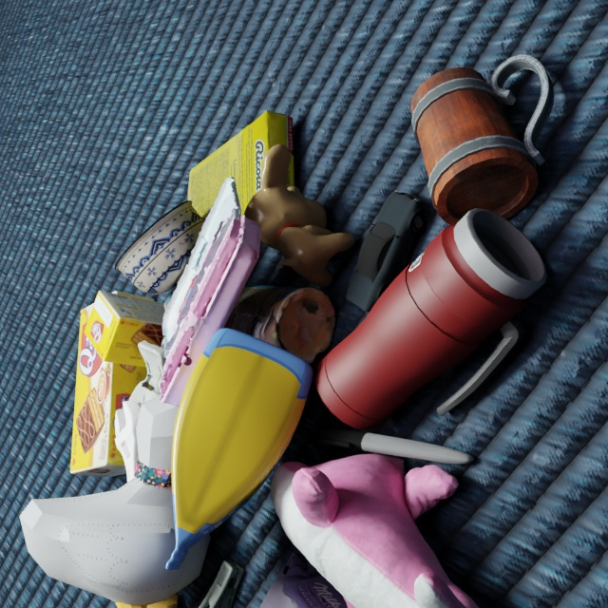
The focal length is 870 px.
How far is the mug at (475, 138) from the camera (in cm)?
69.4
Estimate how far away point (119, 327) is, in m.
1.048
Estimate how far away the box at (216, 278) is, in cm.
87.2
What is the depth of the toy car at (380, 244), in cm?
79.2
